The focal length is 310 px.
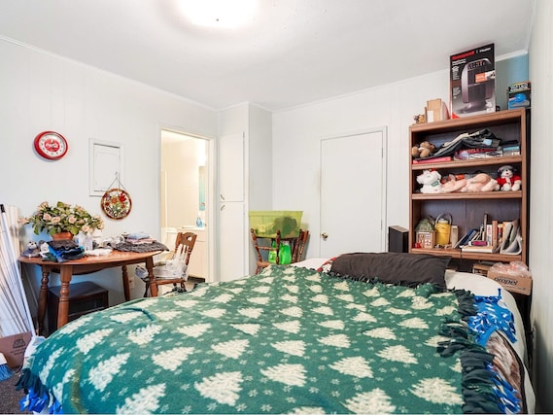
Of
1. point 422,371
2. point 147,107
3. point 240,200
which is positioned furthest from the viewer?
point 240,200

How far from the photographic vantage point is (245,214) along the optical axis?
12.9ft

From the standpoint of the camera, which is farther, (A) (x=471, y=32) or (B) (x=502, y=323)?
(A) (x=471, y=32)

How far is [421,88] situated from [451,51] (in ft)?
1.69

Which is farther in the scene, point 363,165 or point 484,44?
point 363,165

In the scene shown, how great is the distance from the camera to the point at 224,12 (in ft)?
6.81

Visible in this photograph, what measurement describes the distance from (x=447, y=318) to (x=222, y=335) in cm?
88

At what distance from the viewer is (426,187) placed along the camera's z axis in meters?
2.87

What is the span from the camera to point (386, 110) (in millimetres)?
3421

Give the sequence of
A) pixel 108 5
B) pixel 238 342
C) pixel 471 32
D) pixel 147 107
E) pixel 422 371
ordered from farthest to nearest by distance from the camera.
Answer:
pixel 147 107, pixel 471 32, pixel 108 5, pixel 238 342, pixel 422 371

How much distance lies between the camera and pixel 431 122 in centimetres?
281

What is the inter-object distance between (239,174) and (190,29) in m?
1.97

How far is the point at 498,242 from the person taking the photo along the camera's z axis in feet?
8.50

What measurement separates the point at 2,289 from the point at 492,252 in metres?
3.82

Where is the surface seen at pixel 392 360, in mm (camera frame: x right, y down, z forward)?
(341, 452, 919)

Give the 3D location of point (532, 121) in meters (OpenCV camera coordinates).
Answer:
(1.83, -0.61, 2.26)

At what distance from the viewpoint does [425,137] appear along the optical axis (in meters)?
3.15

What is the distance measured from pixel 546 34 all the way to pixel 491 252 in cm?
159

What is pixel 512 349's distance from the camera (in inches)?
44.6

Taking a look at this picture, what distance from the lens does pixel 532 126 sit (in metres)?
2.27

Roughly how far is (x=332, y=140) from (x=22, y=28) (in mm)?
3104

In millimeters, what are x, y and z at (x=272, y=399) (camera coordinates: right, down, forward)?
(-10, 450, 715)
